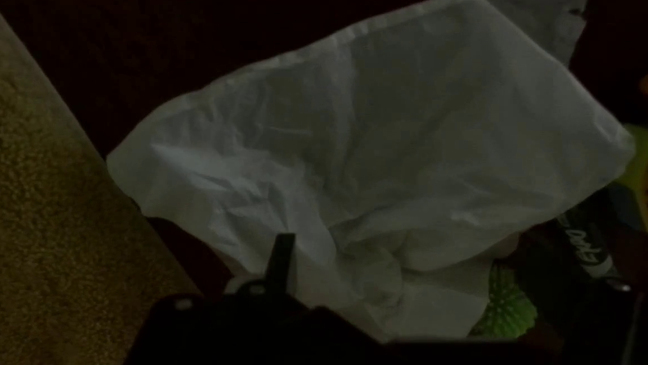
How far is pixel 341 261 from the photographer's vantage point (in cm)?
18.4

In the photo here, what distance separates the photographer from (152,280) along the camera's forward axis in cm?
17.7

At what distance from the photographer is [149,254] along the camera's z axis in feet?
0.57

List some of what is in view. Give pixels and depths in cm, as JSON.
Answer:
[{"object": "dark marker", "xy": [584, 245], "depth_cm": 22.2}, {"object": "white crumpled sheet", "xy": [385, 150], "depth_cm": 17.2}]

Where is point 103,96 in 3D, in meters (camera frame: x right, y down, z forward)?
(-0.078, -0.030, 0.148)

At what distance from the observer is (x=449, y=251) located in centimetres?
18.0

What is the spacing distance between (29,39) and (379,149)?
0.419ft

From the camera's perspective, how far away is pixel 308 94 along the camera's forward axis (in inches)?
6.13

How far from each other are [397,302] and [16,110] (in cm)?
17.1

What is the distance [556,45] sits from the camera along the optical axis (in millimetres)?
173

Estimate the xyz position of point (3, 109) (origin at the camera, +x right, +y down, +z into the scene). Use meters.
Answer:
(-0.102, -0.023, 0.134)

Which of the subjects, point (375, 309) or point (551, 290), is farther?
point (375, 309)

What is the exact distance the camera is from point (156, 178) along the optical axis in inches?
5.72

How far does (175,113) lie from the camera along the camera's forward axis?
0.14 m

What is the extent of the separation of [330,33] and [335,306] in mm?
120

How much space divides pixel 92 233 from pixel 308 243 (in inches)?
3.27

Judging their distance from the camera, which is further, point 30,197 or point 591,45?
point 591,45
